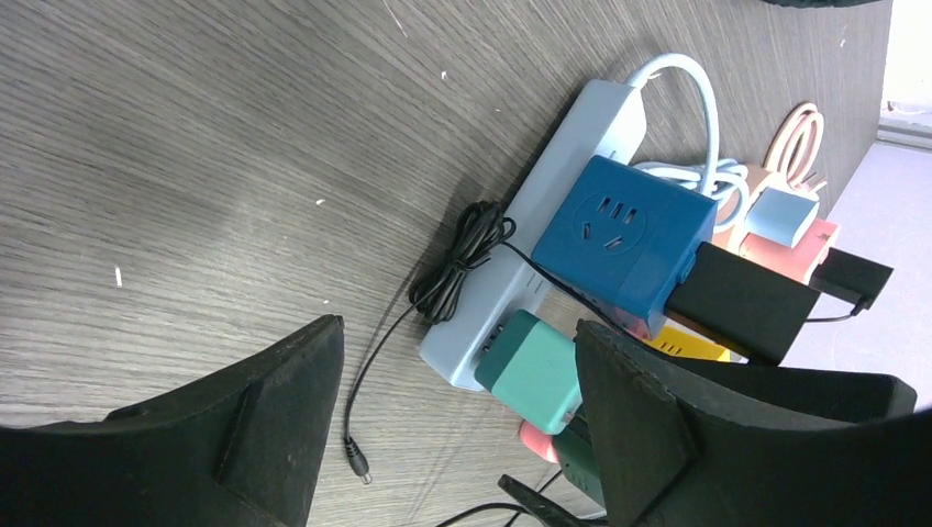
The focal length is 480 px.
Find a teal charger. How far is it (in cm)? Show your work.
Pixel: (525, 372)
Edge pixels: (511, 409), (562, 335)
Apparent size = sqrt((562 - 511)**2 + (409 - 335)**2) = 90 px
Real size ~ 4.1 cm
Distance = focal length * real size / apparent size = 480 * 4.1 / 90 = 21.9 cm
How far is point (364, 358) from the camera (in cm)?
23.2
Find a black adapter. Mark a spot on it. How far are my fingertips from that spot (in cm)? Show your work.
Where the fingertips would meet: pixel (457, 323), depth ~ 14.9 cm
Black adapter: pixel (735, 302), depth ~ 19.2 cm
Ahead = object depth - fingertip depth = 19.2 - 14.9 = 4.3 cm
Right of the fingertips ~ 11.2 cm
Down from the fingertips ~ -0.3 cm
Total distance = sqrt(ahead**2 + right**2 + down**2) = sqrt(4.3**2 + 11.2**2 + (-0.3)**2) = 12.0 cm
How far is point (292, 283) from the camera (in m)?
0.190
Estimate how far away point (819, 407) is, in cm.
17.1
